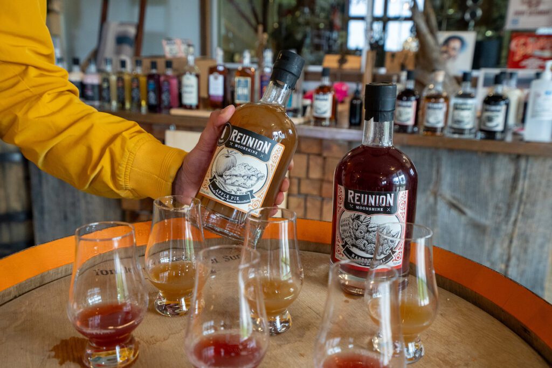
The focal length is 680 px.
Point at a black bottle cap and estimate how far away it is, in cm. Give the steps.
Pixel: (380, 101)
Edges: (377, 120), (383, 82)
Size in pixels = sqrt((383 - 377)^2 + (120 - 82)^2) = 38 px
Actual size ≈ 4.0 cm
Distance = focal length * actual size / size in pixels = 680 * 4.0 / 38 = 71.6 cm
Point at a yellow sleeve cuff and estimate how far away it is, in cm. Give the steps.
Pixel: (152, 168)
Edges: (134, 195), (167, 146)
Size in pixels = sqrt((167 - 134)^2 + (195 - 146)^2) = 59 px
Actual size ≈ 7.8 cm
Distance = focal length * actual size / size in pixels = 680 * 7.8 / 59 = 89.9 cm
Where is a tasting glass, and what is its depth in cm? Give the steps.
Pixel: (410, 280)
Edges: (402, 223), (421, 357)
Size in pixels = sqrt((421 - 402)^2 + (357 - 223)^2) = 135 px
Actual size ≈ 12.5 cm
Distance = focal length * actual size / size in pixels = 680 * 12.5 / 135 = 63.0 cm
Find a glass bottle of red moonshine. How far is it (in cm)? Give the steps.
Pixel: (371, 190)
Edges: (357, 292), (386, 83)
Size in pixels = sqrt((386 - 357)^2 + (292 - 83)^2) = 211 px
Actual size ≈ 22.6 cm
Distance = focal length * actual size / size in pixels = 680 * 22.6 / 211 = 72.8 cm
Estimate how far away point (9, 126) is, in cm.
90.7
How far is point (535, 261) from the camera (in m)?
1.317
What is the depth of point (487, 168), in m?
1.304
